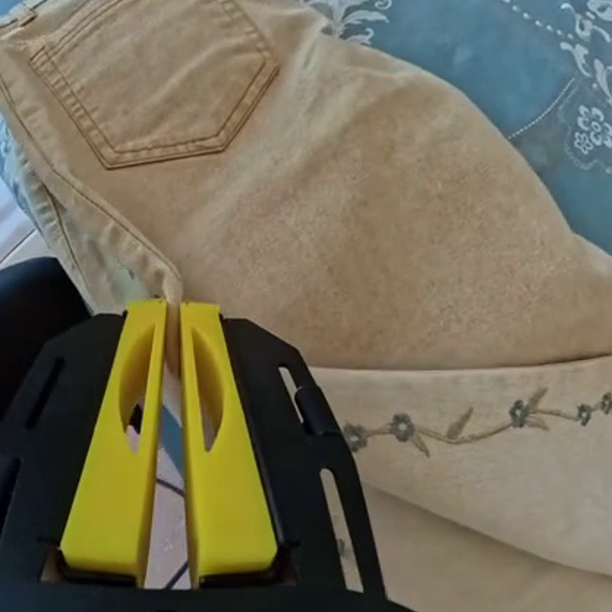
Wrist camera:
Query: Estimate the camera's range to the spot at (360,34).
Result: 31.9 cm
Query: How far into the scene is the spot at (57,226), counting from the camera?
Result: 25.4 cm
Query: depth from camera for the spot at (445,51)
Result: 31.4 cm
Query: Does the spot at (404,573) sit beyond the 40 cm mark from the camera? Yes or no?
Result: no
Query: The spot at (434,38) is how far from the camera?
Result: 31.7 cm
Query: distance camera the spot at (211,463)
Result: 7.2 cm
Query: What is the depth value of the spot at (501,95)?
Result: 30.6 cm
